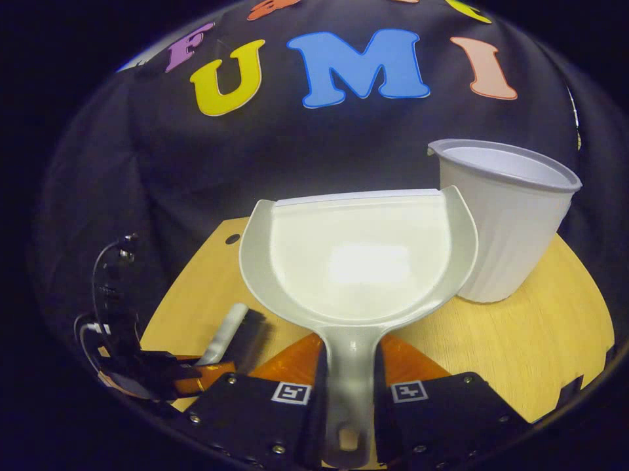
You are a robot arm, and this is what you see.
Operator: Can you estimate how far the upright white garbage bin at x=506, y=216 is from the dustpan at x=360, y=261? In centimetres, please.
Robot: 17.5 centimeters
Operator: What's the as-the-crow-flies distance from the surface at x=341, y=221 to the surface at x=295, y=155? In centimetres, please.
Robot: Just about 50.4 centimeters.
Operator: Is the gap between the camera and the dustpan at x=360, y=261 smaller than 30 centimeters?
Robot: yes
Operator: Estimate depth: the surface at x=234, y=117. In centimetres, please.
Robot: Close to 53.2 centimeters.
Operator: What depth would a depth sensor at the camera report for the upright white garbage bin at x=506, y=216? In centimetres, please.
Robot: Depth: 15.5 centimeters.
Operator: Please estimate how far the surface at x=345, y=174 lies from the surface at x=176, y=295. In centimetres, please.
Robot: Just about 62.3 centimeters.
Operator: camera to the surface at x=359, y=84 distance pls
In centimetres, please.
Robot: About 43.6 centimeters from the camera.
Operator: 95 centimeters — is the surface at x=295, y=155 closer than that to the camera?
Robot: yes
